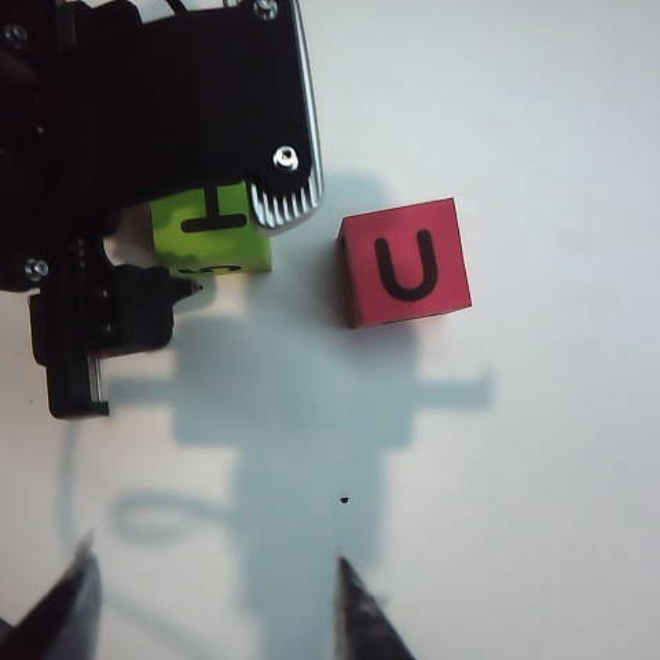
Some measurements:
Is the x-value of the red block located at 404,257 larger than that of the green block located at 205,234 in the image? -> yes
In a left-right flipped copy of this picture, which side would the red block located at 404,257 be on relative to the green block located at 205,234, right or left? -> left
